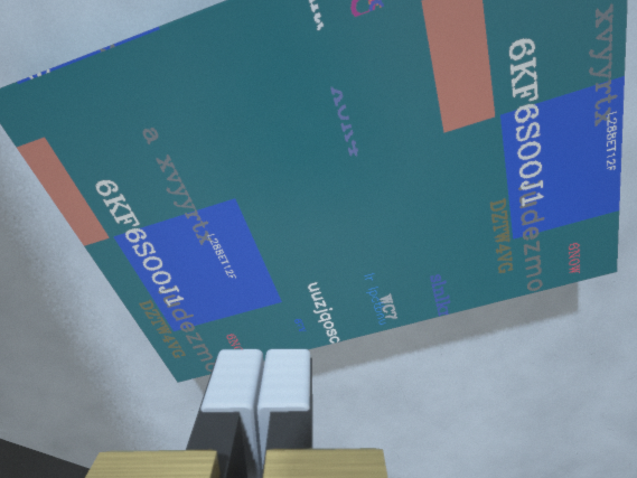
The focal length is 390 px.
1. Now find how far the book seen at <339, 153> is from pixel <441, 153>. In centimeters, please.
3.7 centimeters
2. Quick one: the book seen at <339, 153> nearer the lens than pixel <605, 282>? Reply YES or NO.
YES
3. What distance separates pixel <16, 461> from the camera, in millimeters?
1624 millimeters
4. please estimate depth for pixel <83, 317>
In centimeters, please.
20.3 centimeters
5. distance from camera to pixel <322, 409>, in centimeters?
23.7 centimeters
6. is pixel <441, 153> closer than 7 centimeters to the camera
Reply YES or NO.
NO
